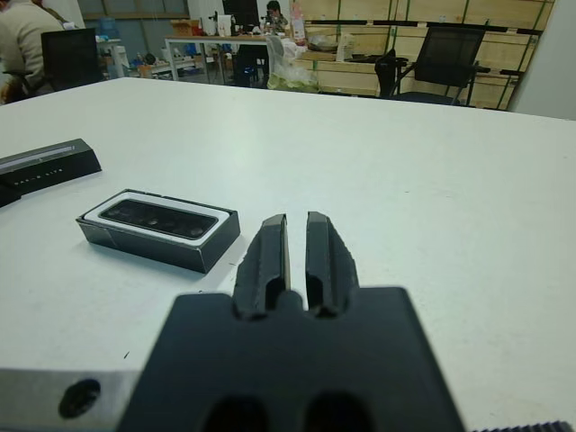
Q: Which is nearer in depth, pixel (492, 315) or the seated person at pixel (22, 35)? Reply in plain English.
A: Pixel (492, 315) sits closer.
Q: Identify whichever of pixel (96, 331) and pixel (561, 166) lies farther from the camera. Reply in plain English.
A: Pixel (561, 166) is deeper.
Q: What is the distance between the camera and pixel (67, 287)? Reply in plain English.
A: The camera is 16.9cm from pixel (67, 287).
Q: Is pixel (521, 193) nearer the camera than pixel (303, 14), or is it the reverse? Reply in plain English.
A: Going with pixel (521, 193).
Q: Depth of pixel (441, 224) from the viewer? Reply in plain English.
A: It's about 22.7cm away.
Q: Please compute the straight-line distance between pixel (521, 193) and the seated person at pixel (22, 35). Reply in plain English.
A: I'd say 244.9cm.
